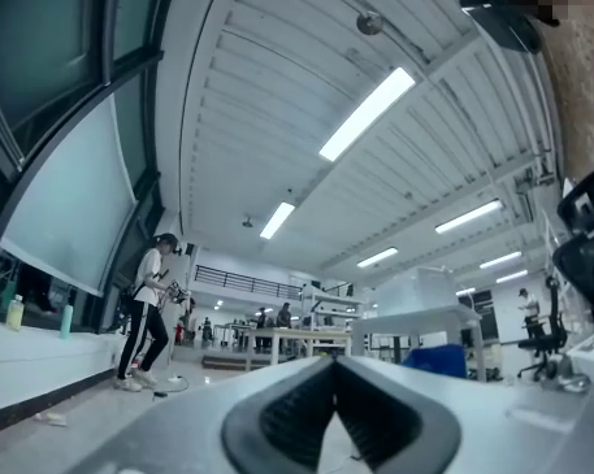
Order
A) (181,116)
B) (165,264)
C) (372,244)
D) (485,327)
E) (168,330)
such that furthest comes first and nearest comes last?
1. (485,327)
2. (372,244)
3. (165,264)
4. (168,330)
5. (181,116)

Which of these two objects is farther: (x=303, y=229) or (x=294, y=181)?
(x=303, y=229)

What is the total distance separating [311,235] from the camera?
4133mm

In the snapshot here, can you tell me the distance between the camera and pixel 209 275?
17.098 feet

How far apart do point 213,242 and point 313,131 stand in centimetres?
356.7

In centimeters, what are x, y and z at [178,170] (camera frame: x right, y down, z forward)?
(-163.8, -93.3, 253.1)

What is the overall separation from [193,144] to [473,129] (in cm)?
350.7

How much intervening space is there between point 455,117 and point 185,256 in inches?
164.42

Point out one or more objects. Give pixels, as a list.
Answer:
- person (147, 314)

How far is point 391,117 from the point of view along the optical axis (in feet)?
5.658

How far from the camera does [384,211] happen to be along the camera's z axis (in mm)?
3209

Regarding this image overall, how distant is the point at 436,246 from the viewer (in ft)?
12.903

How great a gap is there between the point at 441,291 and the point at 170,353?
3.502m

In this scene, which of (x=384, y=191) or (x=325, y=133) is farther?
(x=384, y=191)

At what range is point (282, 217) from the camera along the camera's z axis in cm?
308.1

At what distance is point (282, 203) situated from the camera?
2.813 meters

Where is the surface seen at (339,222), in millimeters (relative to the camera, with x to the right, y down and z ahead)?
(807, -281, 3652)

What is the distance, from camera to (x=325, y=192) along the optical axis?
303.0cm
